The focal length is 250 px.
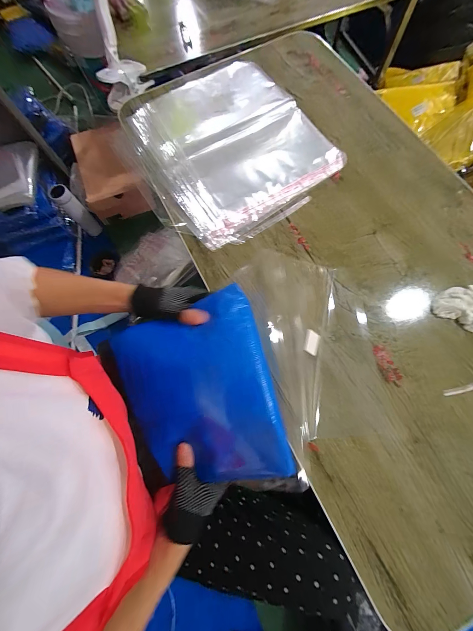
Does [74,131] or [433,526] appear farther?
[74,131]

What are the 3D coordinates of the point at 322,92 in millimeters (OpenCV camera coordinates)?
(222, -576, 641)

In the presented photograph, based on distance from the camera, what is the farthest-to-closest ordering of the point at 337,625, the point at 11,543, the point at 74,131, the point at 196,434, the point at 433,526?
the point at 74,131 > the point at 337,625 > the point at 433,526 > the point at 196,434 > the point at 11,543

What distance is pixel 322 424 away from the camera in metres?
0.416

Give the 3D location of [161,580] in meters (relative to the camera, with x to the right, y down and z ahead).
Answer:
(-0.093, 0.328, 0.307)

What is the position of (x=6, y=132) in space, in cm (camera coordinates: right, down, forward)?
(-85.9, -68.6, 92.9)

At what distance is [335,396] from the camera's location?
427mm

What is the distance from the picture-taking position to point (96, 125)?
1.080m

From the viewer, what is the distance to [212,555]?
0.378 m

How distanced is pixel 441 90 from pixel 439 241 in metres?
0.678

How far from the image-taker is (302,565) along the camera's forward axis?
0.346 meters

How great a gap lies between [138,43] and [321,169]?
28.86 inches

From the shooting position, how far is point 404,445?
1.313 feet

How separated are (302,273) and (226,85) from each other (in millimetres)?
567

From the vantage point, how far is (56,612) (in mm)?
170

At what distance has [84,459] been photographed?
0.220 metres

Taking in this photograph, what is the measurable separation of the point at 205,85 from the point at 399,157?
1.718 feet

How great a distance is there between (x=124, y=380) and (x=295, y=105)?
28.96 inches

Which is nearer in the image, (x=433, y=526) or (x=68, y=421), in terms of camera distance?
(x=68, y=421)

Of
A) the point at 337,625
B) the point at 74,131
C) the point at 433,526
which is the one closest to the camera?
the point at 433,526

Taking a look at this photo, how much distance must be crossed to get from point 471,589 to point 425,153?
2.561ft

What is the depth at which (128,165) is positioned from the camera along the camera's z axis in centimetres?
98.5

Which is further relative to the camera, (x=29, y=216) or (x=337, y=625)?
(x=29, y=216)
